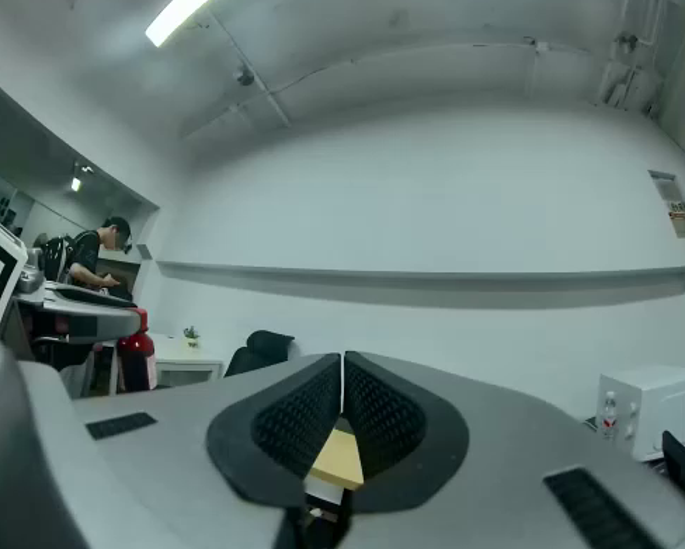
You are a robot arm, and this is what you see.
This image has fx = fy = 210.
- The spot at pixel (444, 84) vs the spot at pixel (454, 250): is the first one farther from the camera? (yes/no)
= Yes.
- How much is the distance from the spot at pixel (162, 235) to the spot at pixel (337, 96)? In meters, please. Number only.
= 2.7
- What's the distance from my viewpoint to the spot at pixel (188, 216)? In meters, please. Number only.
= 2.1
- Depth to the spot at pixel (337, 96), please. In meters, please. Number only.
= 1.6
